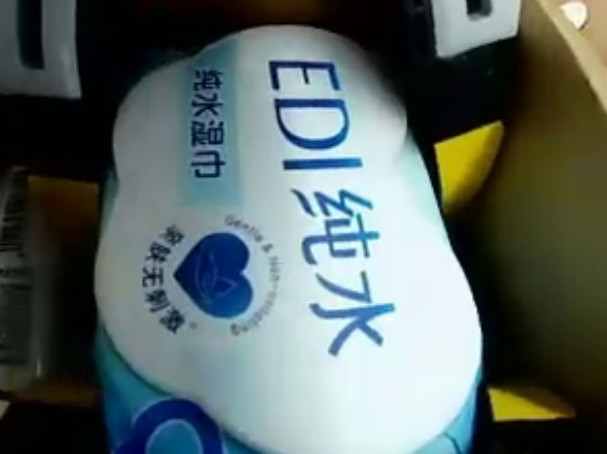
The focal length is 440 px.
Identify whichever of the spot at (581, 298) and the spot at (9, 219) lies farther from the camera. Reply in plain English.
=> The spot at (9, 219) is further.
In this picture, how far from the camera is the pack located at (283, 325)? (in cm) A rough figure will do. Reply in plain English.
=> Roughly 7 centimetres from the viewpoint.
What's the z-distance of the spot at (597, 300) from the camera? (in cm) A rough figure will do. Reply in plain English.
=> I'd estimate 8 centimetres.
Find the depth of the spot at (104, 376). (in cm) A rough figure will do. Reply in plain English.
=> Depth: 8 centimetres.
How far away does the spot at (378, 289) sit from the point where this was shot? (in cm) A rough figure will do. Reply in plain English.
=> About 8 centimetres.
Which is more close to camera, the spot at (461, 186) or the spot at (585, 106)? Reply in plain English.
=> It looks like the spot at (585, 106) is nearer.
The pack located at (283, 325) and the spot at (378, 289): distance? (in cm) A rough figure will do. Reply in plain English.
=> It comes to 2 centimetres.
